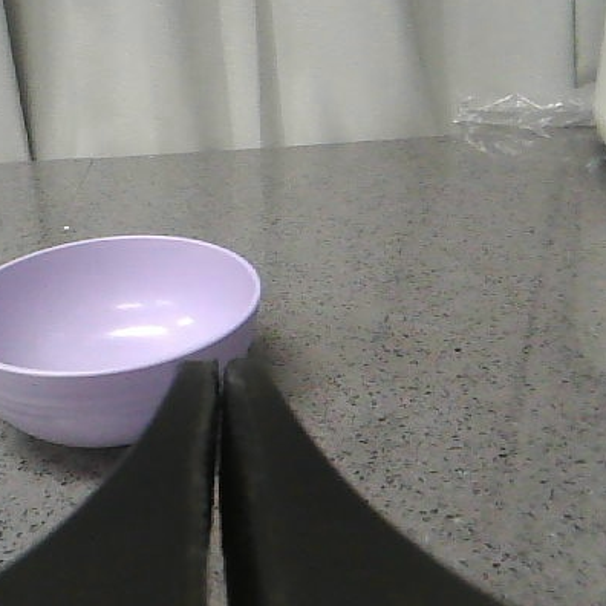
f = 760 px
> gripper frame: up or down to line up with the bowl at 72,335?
down
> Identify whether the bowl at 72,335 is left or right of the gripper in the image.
left
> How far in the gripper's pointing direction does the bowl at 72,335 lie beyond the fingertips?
230 millimeters
